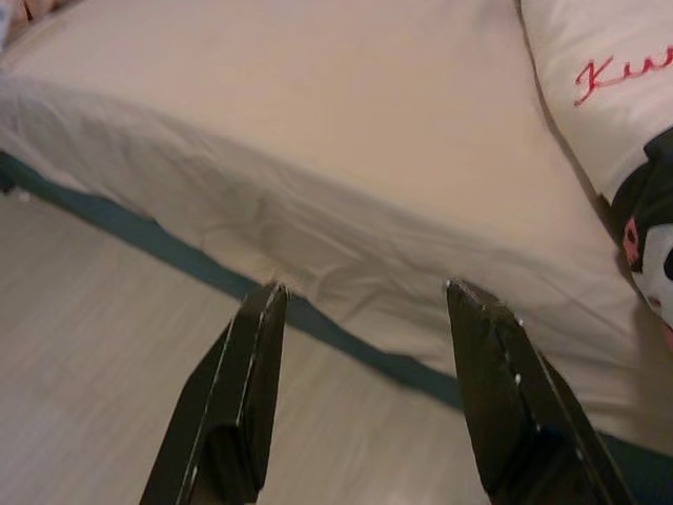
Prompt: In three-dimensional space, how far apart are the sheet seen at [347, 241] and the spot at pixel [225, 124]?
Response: Roughly 0.200 meters.

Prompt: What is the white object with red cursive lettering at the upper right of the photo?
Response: It appears to be a pillow or cushion.

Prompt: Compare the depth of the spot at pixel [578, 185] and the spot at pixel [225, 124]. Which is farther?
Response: The spot at pixel [225, 124] is further.

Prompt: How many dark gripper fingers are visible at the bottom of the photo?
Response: There are two dark gripper fingers visible.

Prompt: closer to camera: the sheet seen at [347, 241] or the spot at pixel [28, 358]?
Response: The sheet seen at [347, 241] is nearer.

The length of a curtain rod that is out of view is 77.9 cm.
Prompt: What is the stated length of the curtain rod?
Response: It is 77.9 cm.

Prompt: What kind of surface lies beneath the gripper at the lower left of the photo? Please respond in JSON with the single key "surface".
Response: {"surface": "light-coloured floor"}

